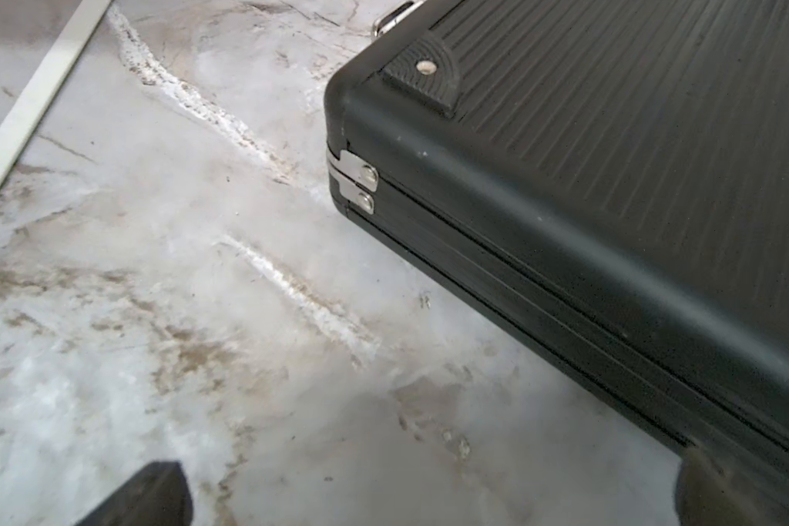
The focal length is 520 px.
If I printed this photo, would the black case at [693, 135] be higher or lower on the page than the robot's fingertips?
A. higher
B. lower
A
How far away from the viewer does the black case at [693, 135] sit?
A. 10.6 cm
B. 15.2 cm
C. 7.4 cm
B
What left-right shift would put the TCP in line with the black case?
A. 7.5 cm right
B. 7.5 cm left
A
